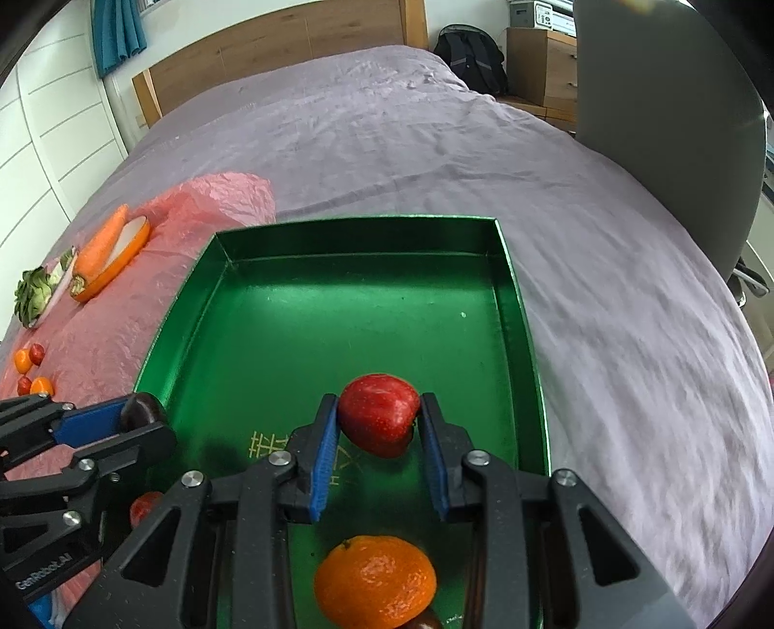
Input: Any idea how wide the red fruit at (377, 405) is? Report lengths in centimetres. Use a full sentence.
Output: To fit around the red fruit at (377, 405), the fingers should spread 2.9 cm.
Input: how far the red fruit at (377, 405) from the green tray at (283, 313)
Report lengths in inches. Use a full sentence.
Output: In the real scene, the red fruit at (377, 405) and the green tray at (283, 313) are separated by 4.6 in, point to point.
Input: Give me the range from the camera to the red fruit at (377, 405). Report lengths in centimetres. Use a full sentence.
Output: From the viewpoint of this photo, the red fruit at (377, 405) is 10.2 cm away.
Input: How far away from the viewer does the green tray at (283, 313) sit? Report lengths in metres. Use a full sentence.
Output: Measured from the camera, the green tray at (283, 313) is 0.193 m away.
